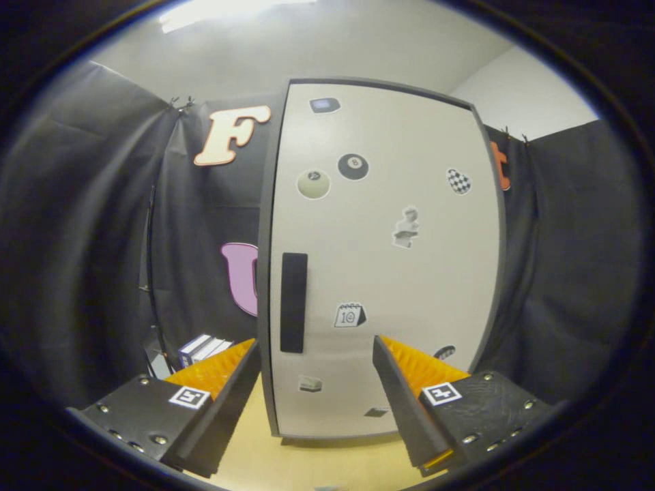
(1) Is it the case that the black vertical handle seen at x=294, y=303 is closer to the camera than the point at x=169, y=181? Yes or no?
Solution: yes
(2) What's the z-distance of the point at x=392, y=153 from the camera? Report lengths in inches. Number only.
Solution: 10.9
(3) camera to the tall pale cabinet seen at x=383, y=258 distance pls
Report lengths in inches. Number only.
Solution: 11.0
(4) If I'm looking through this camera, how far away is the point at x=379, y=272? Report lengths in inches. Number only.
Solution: 11.0
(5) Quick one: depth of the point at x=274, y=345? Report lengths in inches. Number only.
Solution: 10.9
